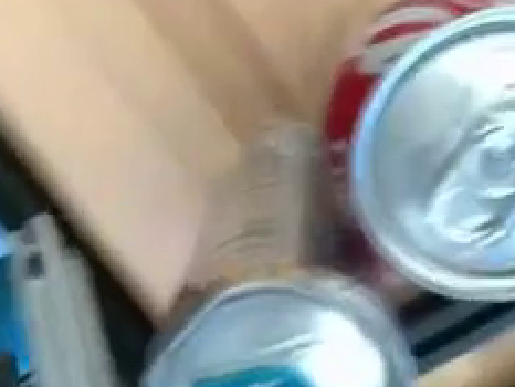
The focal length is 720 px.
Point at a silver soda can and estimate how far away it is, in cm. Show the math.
Location: (279, 377)
Opposite edges: (141, 383), (363, 288)
Size in pixels = sqrt((363 - 141)^2 + (383 - 288)^2) = 241 px
Physical size ≈ 4.8 cm
Depth = focal length * physical size / size in pixels = 720 * 4.8 / 241 = 14.3 cm
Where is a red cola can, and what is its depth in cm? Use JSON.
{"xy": [496, 111], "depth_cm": 12.7}
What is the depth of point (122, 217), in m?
0.280
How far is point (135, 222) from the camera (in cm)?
28.0
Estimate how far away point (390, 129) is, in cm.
13.1
